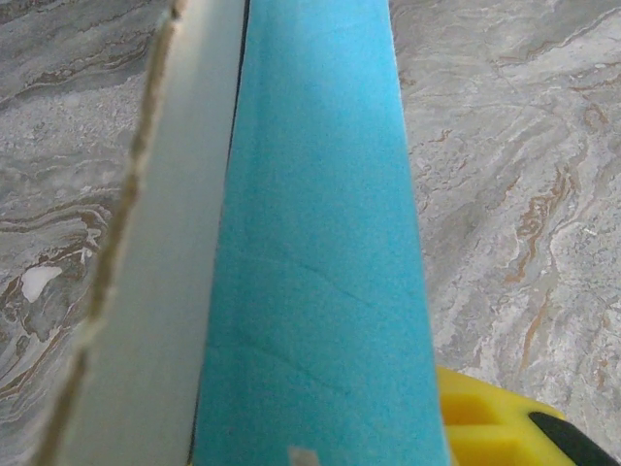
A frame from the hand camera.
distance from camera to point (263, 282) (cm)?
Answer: 6.3
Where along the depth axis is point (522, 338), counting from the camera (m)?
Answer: 0.174
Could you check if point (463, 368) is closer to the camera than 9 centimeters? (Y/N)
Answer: N.
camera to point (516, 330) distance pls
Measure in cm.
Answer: 17.5
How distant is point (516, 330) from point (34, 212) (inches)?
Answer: 10.6
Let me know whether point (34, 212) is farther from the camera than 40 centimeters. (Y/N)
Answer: N.
